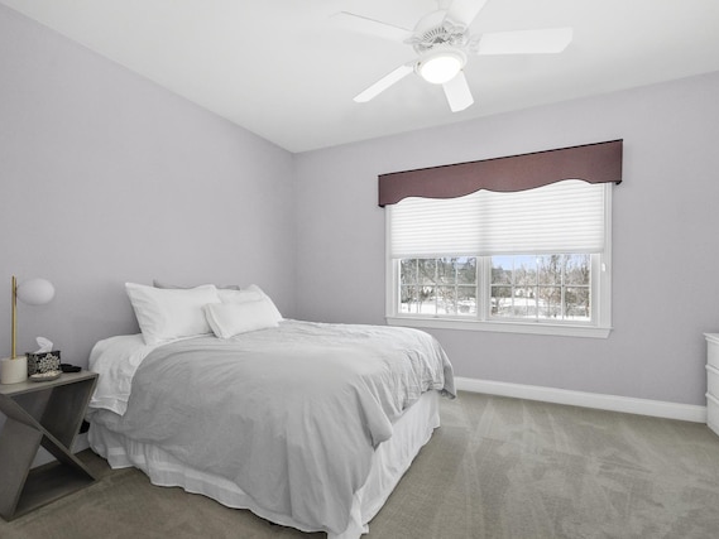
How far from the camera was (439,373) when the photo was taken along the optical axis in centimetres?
269

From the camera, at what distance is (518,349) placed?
3.60 meters

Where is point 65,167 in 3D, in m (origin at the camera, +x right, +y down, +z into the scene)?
(-1.92, -0.67, 2.40)

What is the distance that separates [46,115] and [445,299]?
360 cm

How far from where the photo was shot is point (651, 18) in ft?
7.63

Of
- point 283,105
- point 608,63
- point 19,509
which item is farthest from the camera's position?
point 283,105

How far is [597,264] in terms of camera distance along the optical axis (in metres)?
3.34

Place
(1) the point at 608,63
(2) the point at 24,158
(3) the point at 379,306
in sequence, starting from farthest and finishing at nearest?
(3) the point at 379,306 > (1) the point at 608,63 > (2) the point at 24,158

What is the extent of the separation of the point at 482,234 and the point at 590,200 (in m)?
0.95

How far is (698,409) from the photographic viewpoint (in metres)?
3.00

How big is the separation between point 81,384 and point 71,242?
942 millimetres

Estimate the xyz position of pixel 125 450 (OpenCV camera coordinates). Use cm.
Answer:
(-141, 109, 223)

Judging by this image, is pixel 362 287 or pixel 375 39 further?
pixel 362 287

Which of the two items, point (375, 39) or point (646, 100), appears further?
point (646, 100)

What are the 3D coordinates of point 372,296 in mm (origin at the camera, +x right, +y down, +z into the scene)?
(140, 302, 4242)

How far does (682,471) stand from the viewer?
2248 millimetres

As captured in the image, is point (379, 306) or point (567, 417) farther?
point (379, 306)

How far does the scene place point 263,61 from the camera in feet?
8.94

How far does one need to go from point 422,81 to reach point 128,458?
11.0 feet

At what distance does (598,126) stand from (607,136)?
0.12m

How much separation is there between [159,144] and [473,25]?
248 centimetres

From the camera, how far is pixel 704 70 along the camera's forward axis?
115 inches

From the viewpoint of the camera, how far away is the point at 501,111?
142 inches
